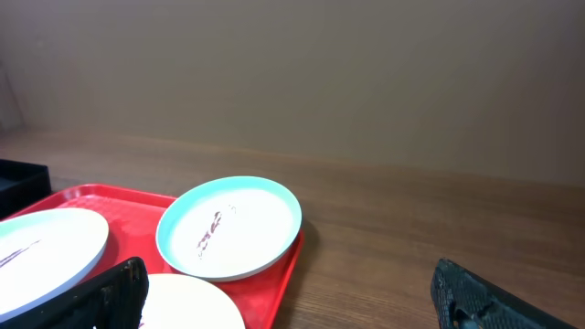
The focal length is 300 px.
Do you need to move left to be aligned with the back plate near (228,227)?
Yes.
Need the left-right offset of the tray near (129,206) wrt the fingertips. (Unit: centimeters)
Left 25.4 centimeters.
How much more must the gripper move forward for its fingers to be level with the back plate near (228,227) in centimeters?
25.5 centimeters.
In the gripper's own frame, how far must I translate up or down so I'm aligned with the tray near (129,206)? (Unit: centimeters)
Down 18.2 centimeters.
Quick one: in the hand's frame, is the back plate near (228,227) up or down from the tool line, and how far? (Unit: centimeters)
Down 17.2 centimeters.
